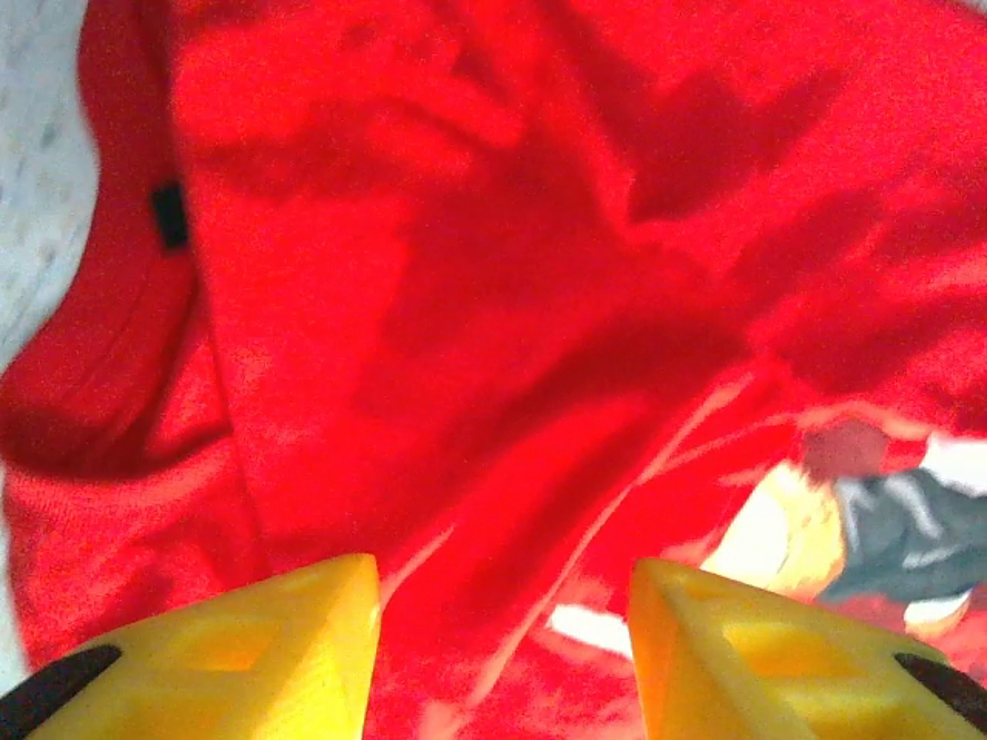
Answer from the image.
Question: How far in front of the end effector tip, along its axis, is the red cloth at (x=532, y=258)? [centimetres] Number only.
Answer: 10.0

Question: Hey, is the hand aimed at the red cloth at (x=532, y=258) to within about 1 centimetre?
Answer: No.

